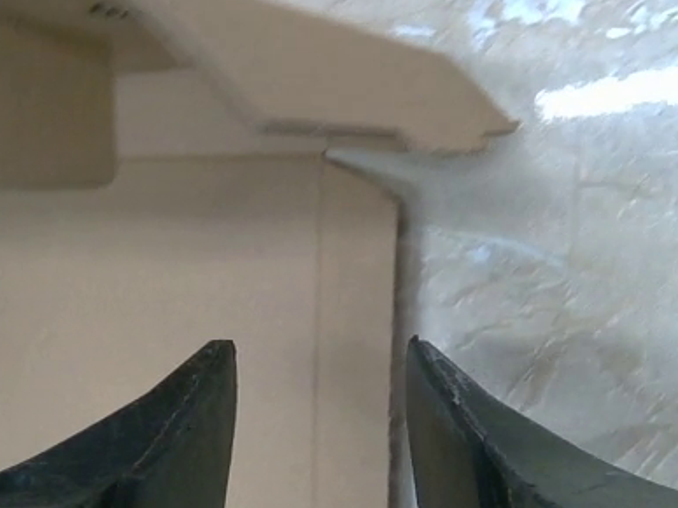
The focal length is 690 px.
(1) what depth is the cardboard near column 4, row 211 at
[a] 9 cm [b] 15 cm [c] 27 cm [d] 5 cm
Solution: [c]
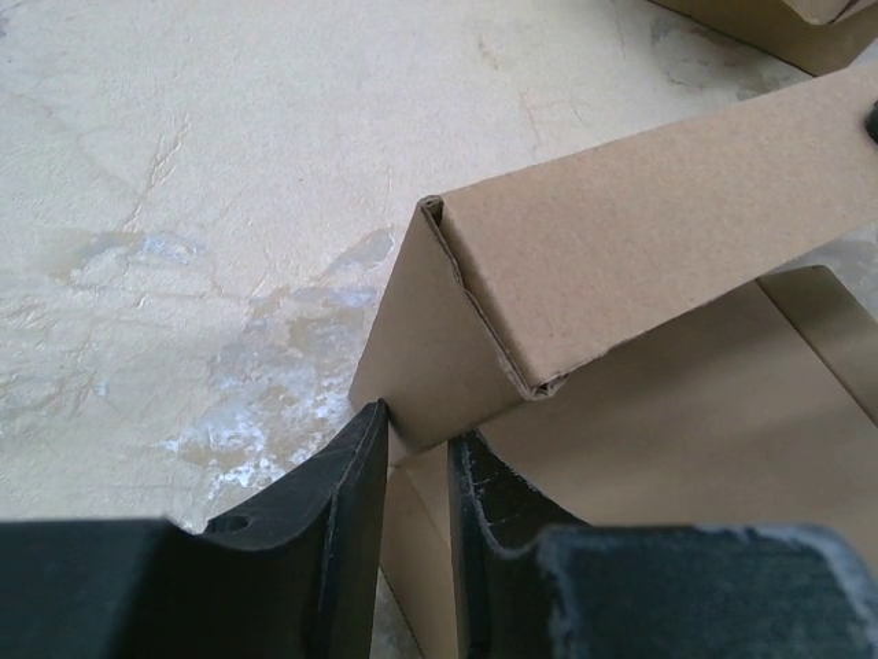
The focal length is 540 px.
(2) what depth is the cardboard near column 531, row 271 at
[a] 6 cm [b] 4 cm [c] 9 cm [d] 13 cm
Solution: [c]
